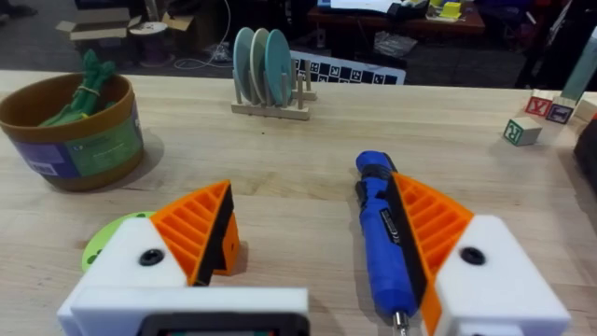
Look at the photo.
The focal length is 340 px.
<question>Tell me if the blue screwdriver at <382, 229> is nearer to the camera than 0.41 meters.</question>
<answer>Yep.</answer>
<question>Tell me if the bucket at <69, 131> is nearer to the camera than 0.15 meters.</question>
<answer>Nope.</answer>
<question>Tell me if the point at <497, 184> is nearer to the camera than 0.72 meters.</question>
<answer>Yep.</answer>
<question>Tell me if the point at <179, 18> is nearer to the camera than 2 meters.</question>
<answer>Nope.</answer>
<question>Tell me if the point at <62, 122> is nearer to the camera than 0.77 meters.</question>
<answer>Yep.</answer>
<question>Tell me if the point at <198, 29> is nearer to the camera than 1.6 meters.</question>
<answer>Nope.</answer>
